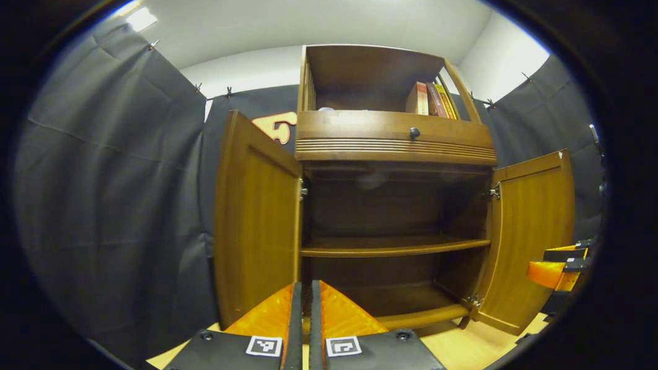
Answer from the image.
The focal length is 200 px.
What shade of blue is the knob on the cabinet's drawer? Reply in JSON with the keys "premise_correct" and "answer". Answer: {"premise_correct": false, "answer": "The knob on the drawer is not blue; it is black or very dark."}
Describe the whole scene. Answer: A wide-angle camera looks at a brown wooden cabinet with a drawer, lower shelves and an upper compartment holding a few books. Dark fabric hangs around the area, under a pale ceiling. Orange and black gripper fingers with black-and-white markers reach in from the bottom of the view.
What distance is the surface at (x=149, y=152) from the camera at? Answer: 56.5 cm
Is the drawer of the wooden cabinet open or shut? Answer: It is shut.
Okay, the surface at (x=307, y=109) versus the open shoe cabinet near (x=394, y=147): which one's closer to the camera? Answer: the open shoe cabinet near (x=394, y=147)
am i right that the surface at (x=399, y=200) is further from camera than the surface at (x=192, y=67)
(Y/N) Answer: N
